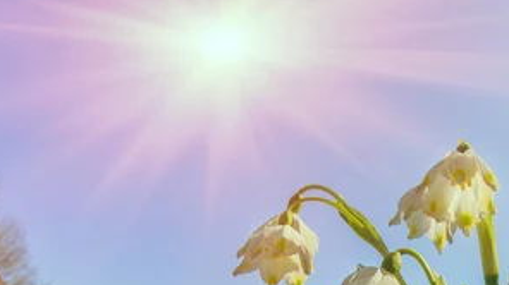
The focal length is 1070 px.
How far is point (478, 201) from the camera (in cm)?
39.9
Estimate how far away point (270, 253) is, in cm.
42.2
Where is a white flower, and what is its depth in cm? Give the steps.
Location: (449, 198)
Edges: (408, 236), (487, 165)
Size in the image = √((487 - 408)² + (236 - 165)²) = 106 px
True size ≈ 3.9 cm
Depth = focal length · true size / size in the image = 1070 · 3.9 / 106 = 39.4 cm
